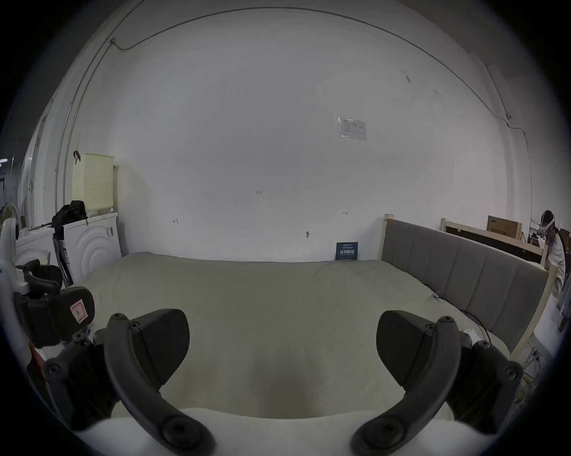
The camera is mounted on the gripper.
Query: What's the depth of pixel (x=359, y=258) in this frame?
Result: about 121.4 centimetres
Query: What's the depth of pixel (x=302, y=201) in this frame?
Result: about 112.0 centimetres
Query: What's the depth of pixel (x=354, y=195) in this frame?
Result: about 113.2 centimetres
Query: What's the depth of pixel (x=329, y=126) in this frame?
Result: about 103.5 centimetres
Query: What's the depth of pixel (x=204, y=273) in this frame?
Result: about 87.3 centimetres
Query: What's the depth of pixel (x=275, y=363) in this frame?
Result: about 35.5 centimetres
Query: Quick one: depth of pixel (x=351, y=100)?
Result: about 99.3 centimetres
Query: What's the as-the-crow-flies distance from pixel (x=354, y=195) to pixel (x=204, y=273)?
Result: about 110.8 centimetres
